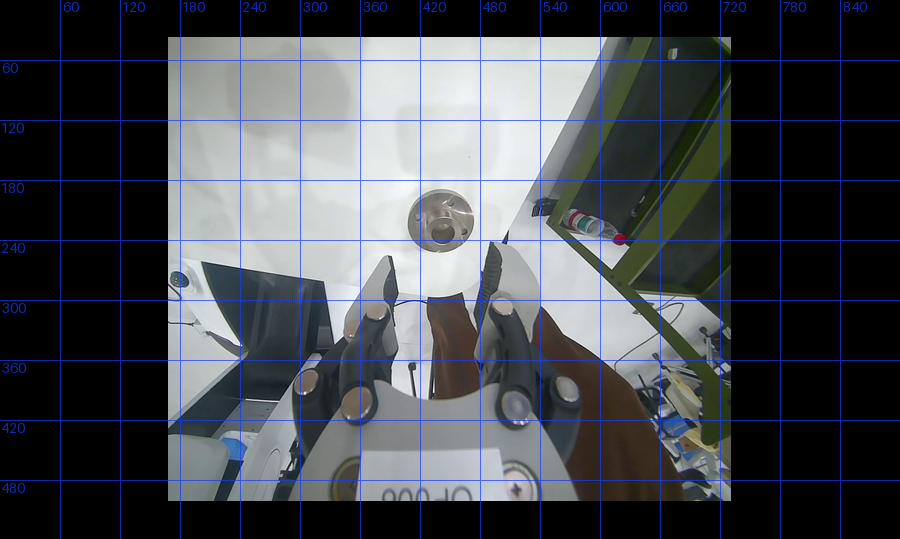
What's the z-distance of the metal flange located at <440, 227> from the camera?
16.8cm

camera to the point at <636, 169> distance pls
67.8cm

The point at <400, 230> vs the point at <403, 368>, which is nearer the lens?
The point at <400, 230>

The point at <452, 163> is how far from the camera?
15.5cm

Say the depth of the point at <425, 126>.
13.9cm

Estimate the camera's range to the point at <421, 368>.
148.7cm

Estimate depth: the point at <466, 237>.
18.3cm

